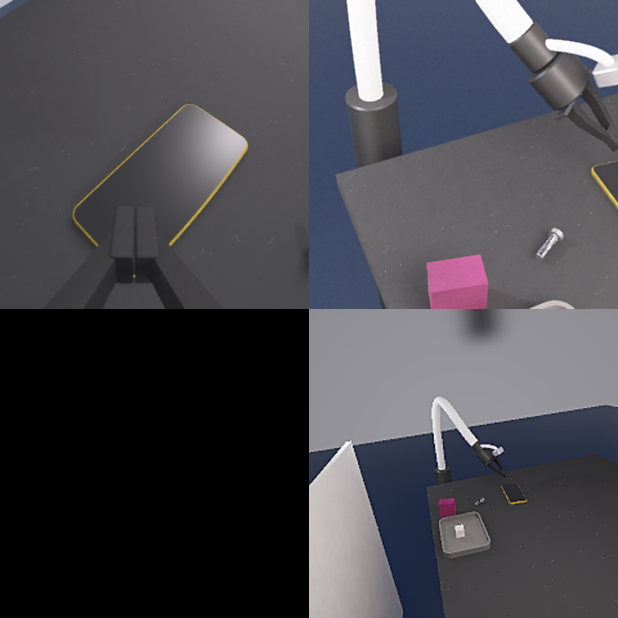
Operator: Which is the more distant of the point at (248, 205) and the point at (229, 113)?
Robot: point at (229, 113)
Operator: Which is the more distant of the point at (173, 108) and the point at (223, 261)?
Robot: point at (173, 108)
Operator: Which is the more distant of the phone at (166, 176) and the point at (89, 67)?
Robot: point at (89, 67)
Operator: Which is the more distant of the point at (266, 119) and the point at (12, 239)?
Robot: point at (266, 119)
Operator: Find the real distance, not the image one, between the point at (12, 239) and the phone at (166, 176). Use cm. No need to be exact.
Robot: 15
